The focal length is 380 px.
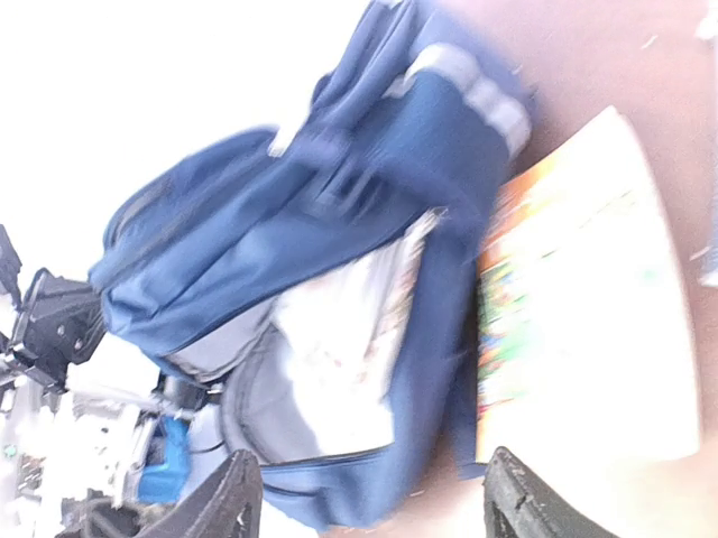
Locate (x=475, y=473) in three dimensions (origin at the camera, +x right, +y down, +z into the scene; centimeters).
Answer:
(7.7, 14.5, 23.2)

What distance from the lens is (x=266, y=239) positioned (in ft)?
0.622

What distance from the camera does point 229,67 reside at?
22.47 inches

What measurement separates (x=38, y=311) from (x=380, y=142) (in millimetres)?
275

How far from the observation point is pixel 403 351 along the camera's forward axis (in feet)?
0.702

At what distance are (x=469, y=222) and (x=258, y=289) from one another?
0.405 feet

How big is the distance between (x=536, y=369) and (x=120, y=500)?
97.3cm

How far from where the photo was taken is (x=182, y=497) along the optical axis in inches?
29.18

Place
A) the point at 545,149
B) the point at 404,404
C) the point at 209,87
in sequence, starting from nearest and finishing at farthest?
the point at 404,404
the point at 545,149
the point at 209,87

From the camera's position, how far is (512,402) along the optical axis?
8.35 inches

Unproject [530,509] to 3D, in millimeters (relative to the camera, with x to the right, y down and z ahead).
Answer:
(33, 48, 60)

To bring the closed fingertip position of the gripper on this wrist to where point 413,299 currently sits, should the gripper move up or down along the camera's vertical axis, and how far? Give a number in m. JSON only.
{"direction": "up", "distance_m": 0.036}

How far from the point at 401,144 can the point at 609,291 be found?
0.460 feet

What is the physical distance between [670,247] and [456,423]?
0.609 ft

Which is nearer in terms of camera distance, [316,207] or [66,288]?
[316,207]

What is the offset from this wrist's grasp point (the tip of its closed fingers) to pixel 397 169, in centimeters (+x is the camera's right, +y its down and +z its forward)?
(1.5, -10.3, 9.5)

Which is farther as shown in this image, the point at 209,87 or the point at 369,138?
the point at 209,87

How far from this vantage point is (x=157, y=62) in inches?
20.33

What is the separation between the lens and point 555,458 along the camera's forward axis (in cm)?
17.6

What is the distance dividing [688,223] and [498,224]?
136 mm

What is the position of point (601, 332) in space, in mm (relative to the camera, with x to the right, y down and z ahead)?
(130, 36, 179)

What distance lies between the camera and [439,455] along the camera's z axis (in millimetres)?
266

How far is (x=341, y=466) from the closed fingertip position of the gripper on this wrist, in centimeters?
16.9

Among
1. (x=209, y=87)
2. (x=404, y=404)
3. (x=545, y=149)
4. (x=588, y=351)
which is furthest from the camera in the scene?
(x=209, y=87)

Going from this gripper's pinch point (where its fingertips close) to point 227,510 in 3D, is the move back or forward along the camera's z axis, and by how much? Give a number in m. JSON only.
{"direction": "back", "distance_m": 0.022}

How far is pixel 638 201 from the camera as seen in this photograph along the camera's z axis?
0.172m
